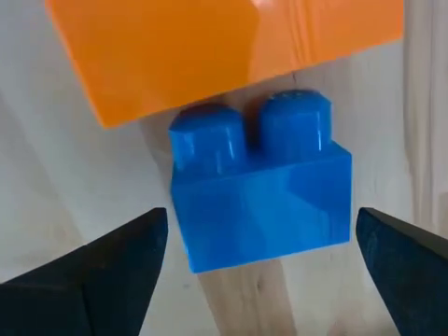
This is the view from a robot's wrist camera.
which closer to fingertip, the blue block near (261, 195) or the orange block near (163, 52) The blue block
